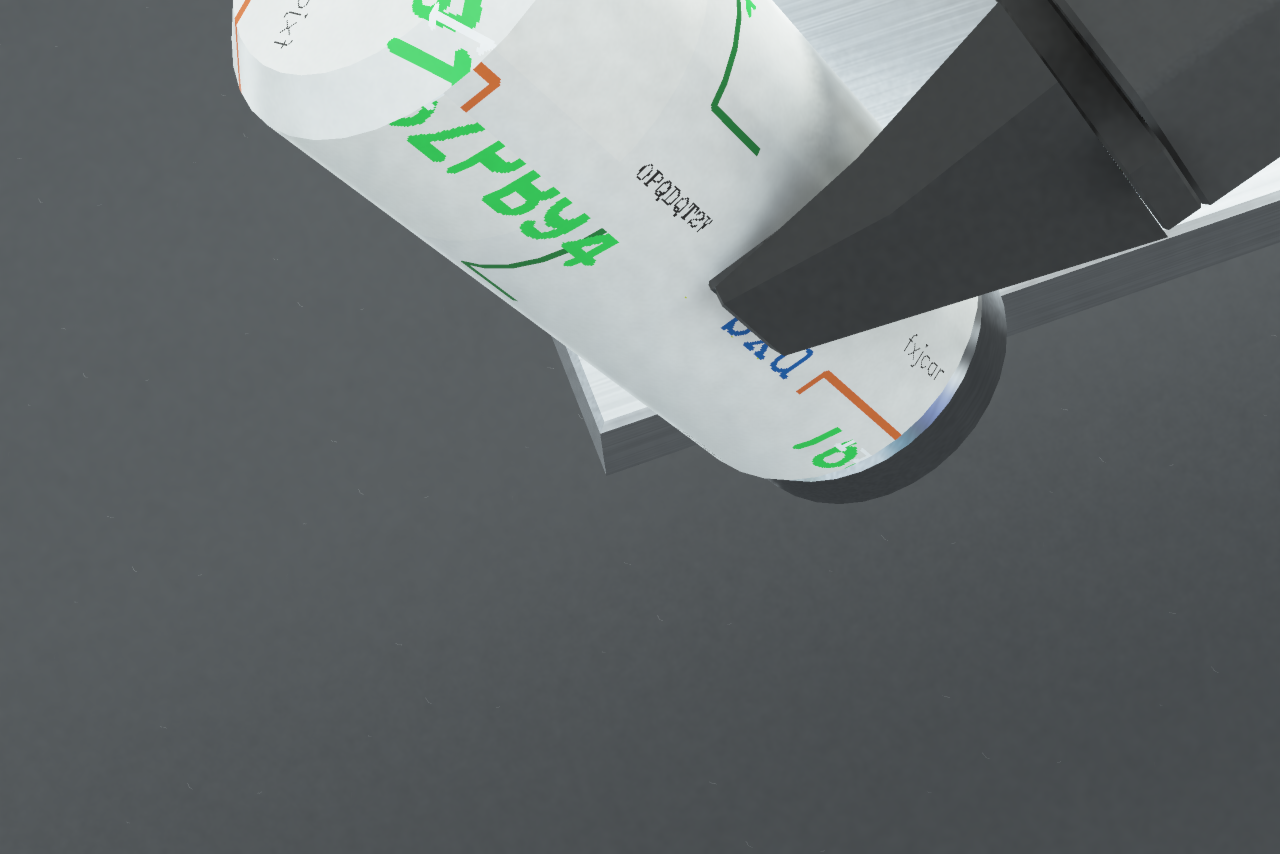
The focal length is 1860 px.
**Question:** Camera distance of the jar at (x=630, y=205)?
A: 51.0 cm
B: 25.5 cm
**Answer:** B

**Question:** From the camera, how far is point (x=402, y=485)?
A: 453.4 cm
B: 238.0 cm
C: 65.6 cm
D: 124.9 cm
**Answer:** D

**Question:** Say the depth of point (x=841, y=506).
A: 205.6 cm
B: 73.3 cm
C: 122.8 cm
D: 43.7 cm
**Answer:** C

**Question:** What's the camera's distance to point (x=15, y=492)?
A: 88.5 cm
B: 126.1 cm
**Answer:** B

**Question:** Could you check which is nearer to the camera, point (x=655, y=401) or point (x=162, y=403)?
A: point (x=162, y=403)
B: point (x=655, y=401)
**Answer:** B

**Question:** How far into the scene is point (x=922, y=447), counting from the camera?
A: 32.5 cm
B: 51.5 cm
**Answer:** A

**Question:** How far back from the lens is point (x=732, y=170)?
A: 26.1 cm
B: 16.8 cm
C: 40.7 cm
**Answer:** A

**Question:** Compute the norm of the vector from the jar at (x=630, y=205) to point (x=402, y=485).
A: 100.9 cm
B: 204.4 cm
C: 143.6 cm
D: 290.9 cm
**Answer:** A

